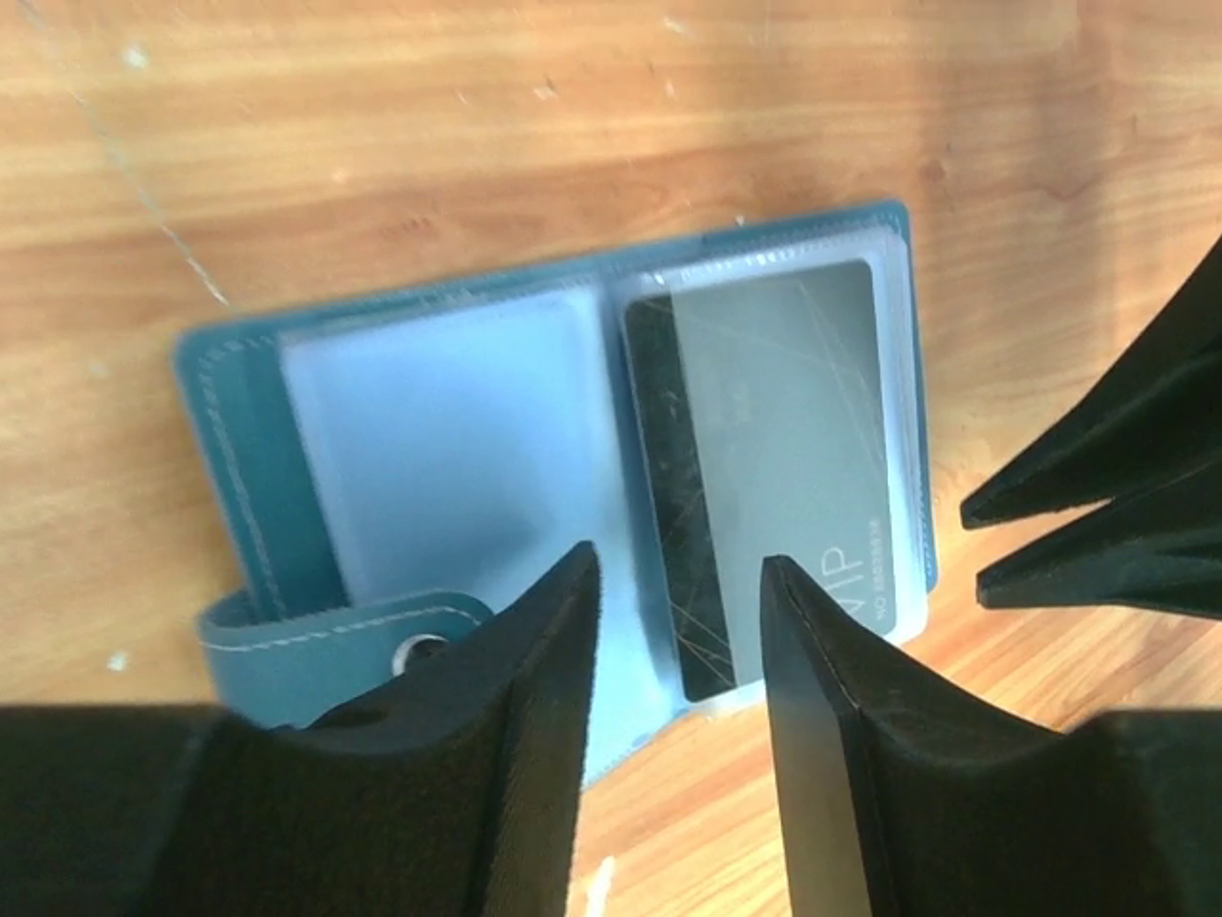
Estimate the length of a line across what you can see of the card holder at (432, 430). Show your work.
Actual span ≈ 14.6 cm
Opposite edges: (245, 576), (924, 459)
Apparent span = sqrt((924 - 245)^2 + (576 - 459)^2) = 689 px
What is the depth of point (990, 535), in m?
0.251
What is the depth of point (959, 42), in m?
0.209
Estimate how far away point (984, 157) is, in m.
0.222
